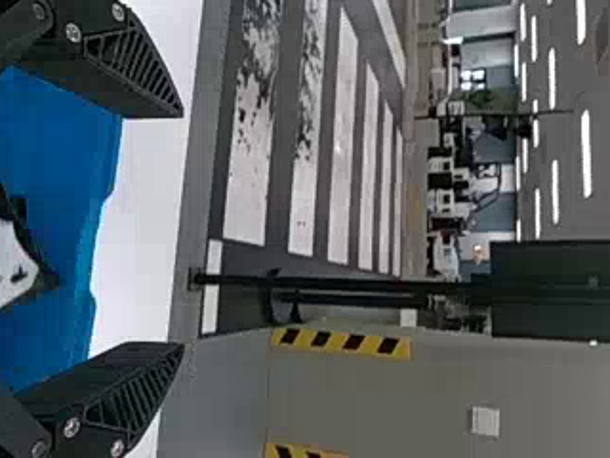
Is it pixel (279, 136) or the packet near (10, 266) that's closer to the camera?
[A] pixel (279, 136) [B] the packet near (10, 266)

B

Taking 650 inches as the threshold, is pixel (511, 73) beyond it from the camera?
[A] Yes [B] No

B

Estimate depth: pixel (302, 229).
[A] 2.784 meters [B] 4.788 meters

A

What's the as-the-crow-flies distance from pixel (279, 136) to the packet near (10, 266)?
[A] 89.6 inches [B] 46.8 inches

A

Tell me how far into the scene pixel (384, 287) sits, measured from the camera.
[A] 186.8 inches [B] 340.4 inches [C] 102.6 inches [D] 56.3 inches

D

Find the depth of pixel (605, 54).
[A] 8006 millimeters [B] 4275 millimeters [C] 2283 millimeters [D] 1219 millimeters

B

